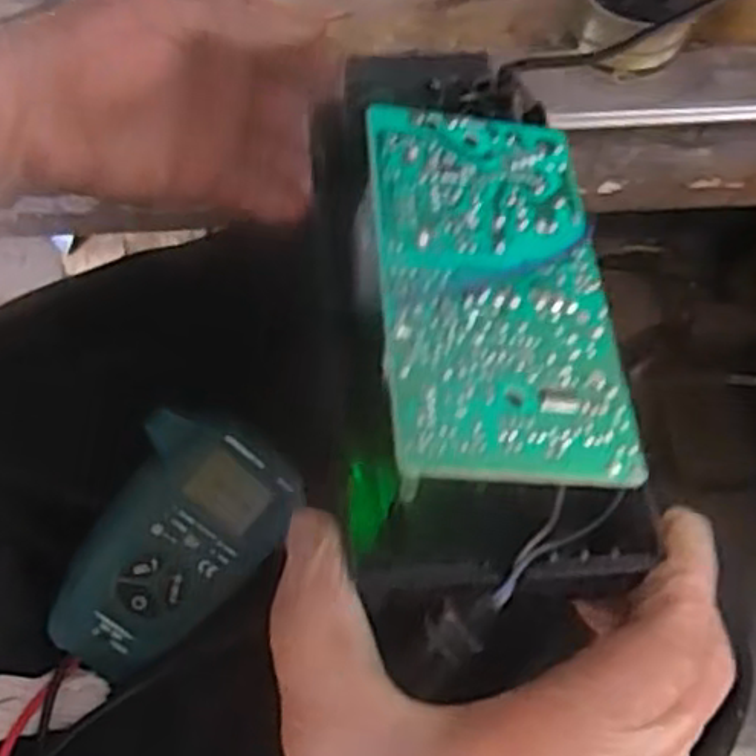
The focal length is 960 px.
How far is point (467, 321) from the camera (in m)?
0.258
